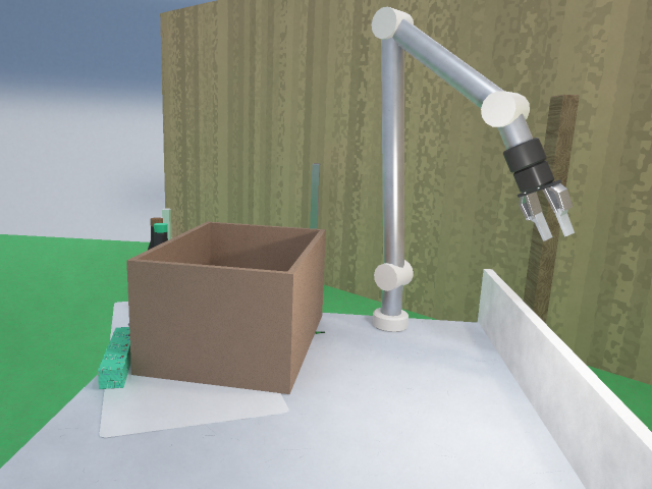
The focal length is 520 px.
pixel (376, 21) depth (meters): 1.122
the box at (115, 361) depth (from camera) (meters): 0.917
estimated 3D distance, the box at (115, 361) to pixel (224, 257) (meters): 0.428
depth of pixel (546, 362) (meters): 0.872
